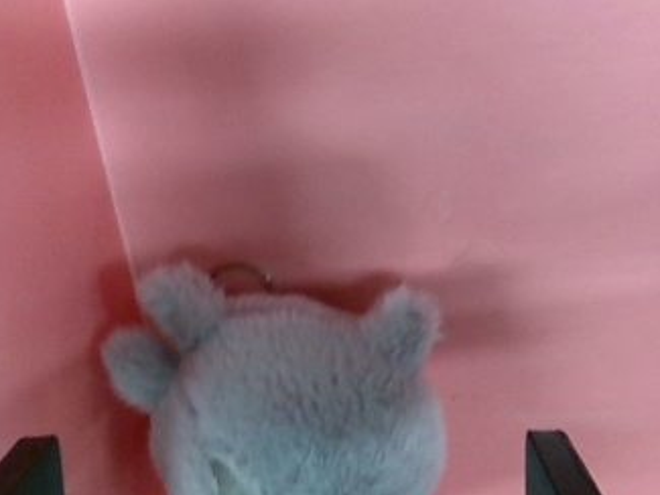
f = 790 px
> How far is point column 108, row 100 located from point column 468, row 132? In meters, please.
0.11 metres.
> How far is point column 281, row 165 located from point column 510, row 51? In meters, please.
0.08 metres.
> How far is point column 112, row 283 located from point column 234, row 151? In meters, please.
0.06 metres.
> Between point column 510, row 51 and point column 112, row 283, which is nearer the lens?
Point column 510, row 51.
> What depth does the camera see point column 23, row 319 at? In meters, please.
0.22 metres.
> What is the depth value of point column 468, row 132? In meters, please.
0.24 metres.
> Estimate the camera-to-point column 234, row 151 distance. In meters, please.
0.25 metres.
